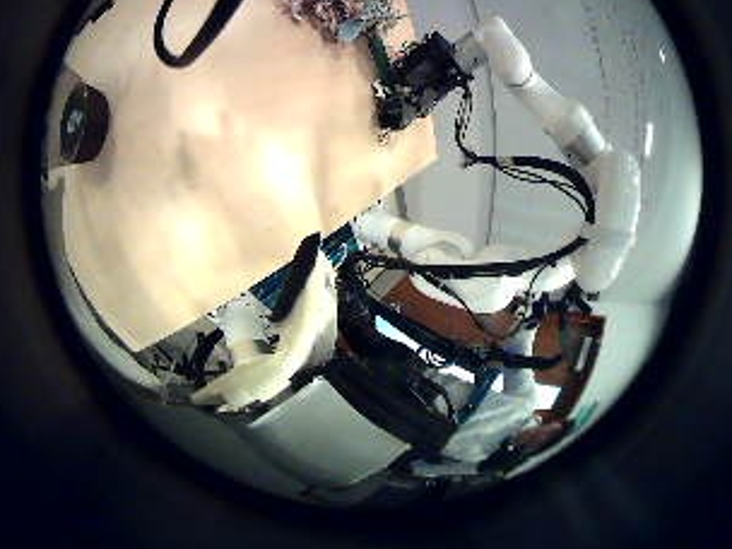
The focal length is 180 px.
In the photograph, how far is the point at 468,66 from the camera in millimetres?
154

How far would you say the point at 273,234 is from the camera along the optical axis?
1.155 ft

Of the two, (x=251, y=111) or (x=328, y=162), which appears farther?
(x=328, y=162)

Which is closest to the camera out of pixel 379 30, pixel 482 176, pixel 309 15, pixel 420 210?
pixel 309 15

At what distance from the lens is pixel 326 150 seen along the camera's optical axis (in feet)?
1.033

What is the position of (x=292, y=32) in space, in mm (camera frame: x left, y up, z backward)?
(158, 408, -109)

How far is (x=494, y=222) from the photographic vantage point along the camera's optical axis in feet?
3.524

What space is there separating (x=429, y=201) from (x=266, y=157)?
1333 millimetres

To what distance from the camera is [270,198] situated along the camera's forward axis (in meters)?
0.307

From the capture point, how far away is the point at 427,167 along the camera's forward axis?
1.095 m

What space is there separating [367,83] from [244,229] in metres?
0.443

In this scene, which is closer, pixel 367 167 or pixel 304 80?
pixel 304 80

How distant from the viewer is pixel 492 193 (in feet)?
3.021

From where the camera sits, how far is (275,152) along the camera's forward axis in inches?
10.24

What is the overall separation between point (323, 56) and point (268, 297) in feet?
1.955

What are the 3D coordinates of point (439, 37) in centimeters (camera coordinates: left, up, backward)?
(-15.1, 41.0, -11.7)

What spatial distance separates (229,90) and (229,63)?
2.00 inches

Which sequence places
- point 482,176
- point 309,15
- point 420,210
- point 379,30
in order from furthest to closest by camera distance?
point 420,210 → point 482,176 → point 379,30 → point 309,15

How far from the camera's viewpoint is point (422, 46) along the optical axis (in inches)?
5.68

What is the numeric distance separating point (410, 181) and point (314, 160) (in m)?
1.214

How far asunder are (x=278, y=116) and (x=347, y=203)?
10.16 inches

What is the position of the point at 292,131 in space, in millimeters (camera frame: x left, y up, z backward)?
(147, 248, -251)

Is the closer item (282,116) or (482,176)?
(282,116)
